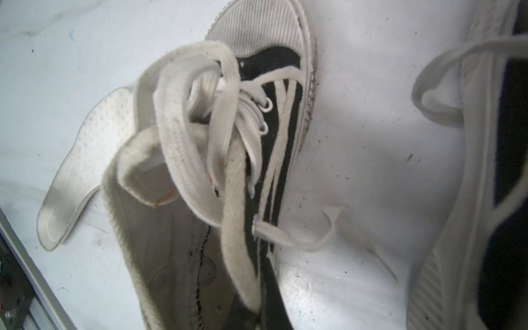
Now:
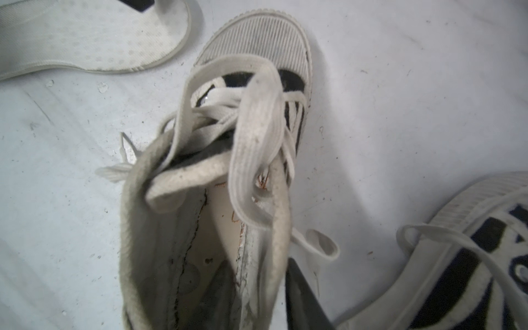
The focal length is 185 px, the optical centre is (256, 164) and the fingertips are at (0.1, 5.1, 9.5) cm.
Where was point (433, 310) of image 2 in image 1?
[510, 162]
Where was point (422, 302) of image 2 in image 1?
[493, 164]
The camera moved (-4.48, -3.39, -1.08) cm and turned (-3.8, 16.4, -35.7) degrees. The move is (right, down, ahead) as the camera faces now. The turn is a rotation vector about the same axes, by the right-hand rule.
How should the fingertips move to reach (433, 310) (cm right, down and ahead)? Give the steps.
In image 1: (510, 162)
Lens distortion: small
With the camera's turn undone = (510, 162) rotated by (3.8, -16.4, 35.7) degrees = (369, 249)
Parallax in x = 369 - 433 = -64 px
Pixels from centre = 369 - 256 = 113 px
Depth = (focal length * move right - pixels from centre * move ahead) / parallax = (185 * (-4.48) - 113 * (-1.08)) / (-64) = (-828.8 - (-122.04)) / (-64) = -706.76 / (-64) = 11.0 cm
Right of the camera ~ 10.6 cm
Down from the camera ~ 8.1 cm
Offset = (right, down, depth) - fingertips = (10.6, 8.1, 11.0) - (0.1, 5.1, 9.5) = (10.5, 3.0, 1.5) cm
Between the fingers? no
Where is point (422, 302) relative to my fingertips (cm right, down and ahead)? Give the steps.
In image 1: (493, 164)
Lens distortion: small
With the camera's turn undone = (493, 164) rotated by (3.8, -16.4, 35.7) degrees = (361, 245)
Parallax in x = 361 - 422 = -61 px
Pixels from centre = 361 - 256 = 105 px
Depth = (focal length * move right - pixels from centre * move ahead) / parallax = (185 * (-4.48) - 105 * (-1.08)) / (-61) = (-828.8 - (-113.4)) / (-61) = -715.4 / (-61) = 11.7 cm
Right of the camera ~ 10.5 cm
Down from the camera ~ 8.1 cm
Offset = (right, down, depth) - fingertips = (10.5, 8.1, 11.7) - (0.1, 5.1, 9.5) = (10.4, 3.0, 2.2) cm
Between the fingers? no
